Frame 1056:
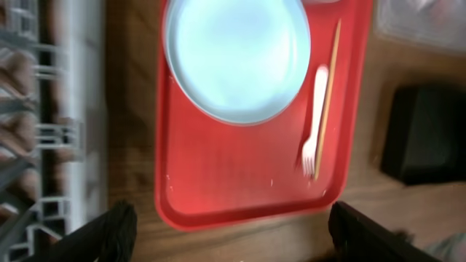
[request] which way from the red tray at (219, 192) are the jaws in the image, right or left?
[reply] right
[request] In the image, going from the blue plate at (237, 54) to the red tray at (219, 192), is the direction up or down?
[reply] down
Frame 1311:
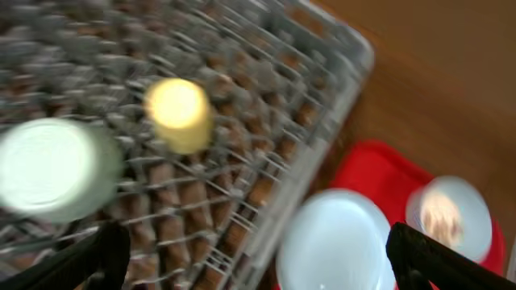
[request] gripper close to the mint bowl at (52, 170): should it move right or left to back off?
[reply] right
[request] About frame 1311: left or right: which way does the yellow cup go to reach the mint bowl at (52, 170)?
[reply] left
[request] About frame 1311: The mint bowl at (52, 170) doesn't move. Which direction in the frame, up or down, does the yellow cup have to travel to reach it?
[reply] down
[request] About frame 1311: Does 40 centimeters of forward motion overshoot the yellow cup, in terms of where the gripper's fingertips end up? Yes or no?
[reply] yes
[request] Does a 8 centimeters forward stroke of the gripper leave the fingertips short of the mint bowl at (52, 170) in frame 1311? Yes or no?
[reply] yes
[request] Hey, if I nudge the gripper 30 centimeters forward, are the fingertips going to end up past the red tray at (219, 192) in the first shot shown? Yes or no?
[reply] yes
